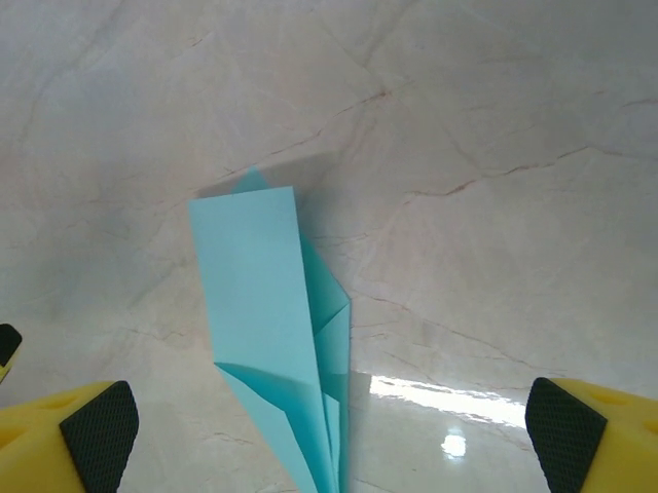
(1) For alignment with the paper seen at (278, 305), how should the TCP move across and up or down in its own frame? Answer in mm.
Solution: left by 24 mm and down by 39 mm
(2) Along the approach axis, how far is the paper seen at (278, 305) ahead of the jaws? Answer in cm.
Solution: roughly 10 cm
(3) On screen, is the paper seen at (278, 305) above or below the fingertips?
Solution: above
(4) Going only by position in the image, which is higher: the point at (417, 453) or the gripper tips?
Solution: the gripper tips
